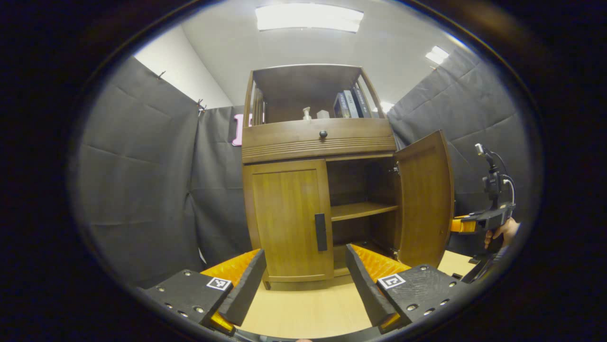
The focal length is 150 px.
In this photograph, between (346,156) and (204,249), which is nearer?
(346,156)

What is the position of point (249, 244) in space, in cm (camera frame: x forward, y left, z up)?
(101.2, 41.9, -62.7)

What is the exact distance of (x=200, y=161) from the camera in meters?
1.066

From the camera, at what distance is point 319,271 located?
1.350 feet

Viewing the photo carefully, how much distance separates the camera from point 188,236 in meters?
0.788

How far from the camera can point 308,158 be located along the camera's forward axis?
46.4 centimetres

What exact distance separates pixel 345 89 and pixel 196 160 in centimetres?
127.8

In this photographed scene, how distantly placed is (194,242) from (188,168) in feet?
2.185

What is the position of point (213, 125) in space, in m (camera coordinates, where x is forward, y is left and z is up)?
(1.178, 0.843, 0.517)

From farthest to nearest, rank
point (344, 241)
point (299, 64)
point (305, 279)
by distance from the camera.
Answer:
point (344, 241) → point (299, 64) → point (305, 279)

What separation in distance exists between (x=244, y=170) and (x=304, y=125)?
0.247m

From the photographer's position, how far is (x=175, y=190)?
2.636ft

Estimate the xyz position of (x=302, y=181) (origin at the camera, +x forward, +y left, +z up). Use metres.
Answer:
(0.444, 0.002, -0.026)

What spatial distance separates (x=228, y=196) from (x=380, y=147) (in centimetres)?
108.0

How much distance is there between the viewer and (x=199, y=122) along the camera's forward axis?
1.150m

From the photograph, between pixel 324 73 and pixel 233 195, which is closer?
pixel 324 73

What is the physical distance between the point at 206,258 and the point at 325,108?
61.16 inches

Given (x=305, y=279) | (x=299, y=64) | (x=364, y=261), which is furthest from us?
(x=299, y=64)

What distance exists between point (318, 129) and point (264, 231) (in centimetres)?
39.5

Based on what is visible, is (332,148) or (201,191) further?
(201,191)

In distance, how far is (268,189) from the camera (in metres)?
0.436

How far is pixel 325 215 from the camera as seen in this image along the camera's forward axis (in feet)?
1.420

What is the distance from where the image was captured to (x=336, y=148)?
1.501 ft
